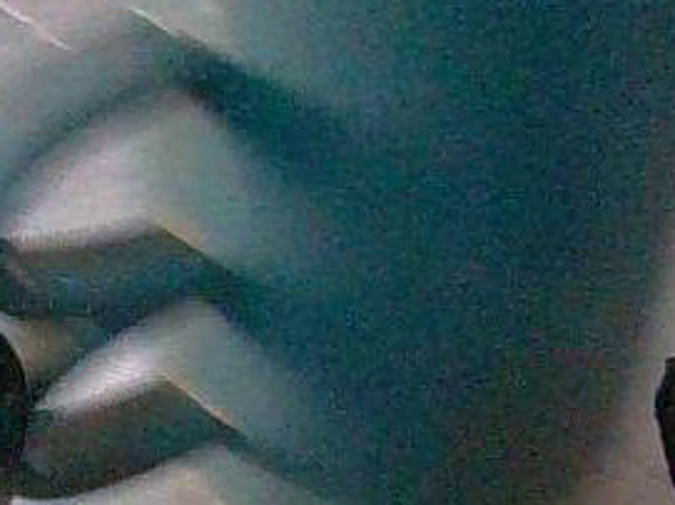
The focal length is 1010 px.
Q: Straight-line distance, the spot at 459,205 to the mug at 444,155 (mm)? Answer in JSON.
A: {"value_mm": 6}
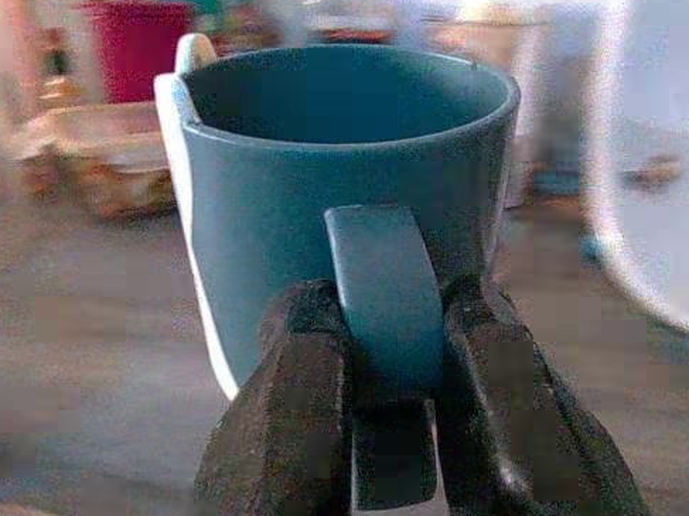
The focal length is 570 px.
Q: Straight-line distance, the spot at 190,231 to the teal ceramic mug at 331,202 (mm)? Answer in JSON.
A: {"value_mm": 46}
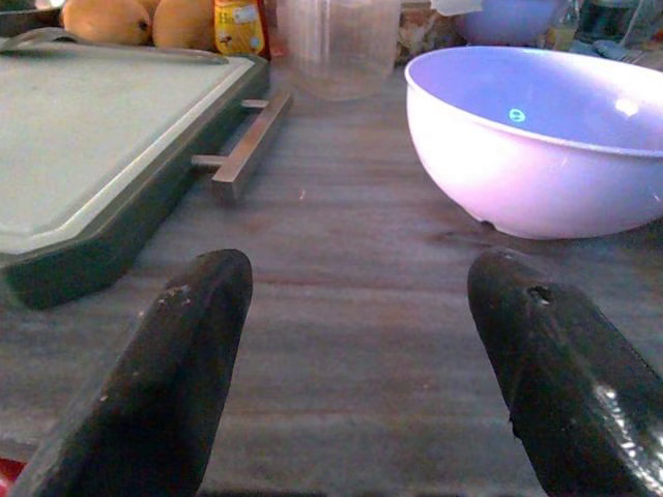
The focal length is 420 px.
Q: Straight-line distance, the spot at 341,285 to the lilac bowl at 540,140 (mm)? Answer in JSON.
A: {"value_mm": 90}
